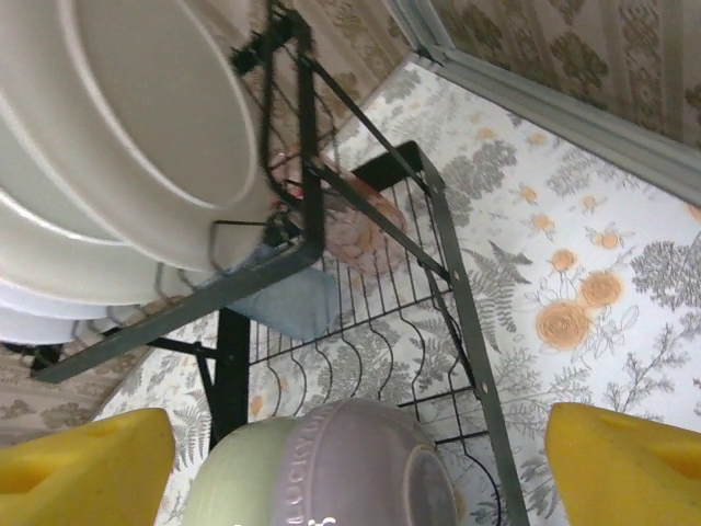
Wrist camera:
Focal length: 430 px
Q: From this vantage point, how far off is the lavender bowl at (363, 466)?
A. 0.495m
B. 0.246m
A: B
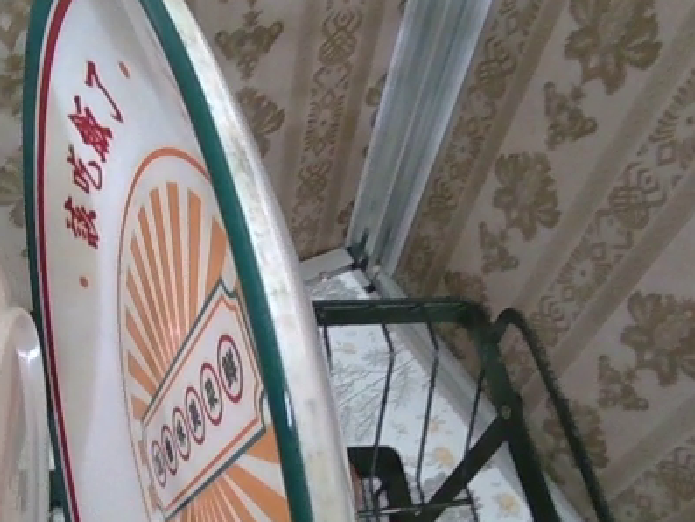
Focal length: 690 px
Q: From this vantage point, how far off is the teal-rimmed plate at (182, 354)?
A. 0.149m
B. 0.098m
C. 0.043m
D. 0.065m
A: A
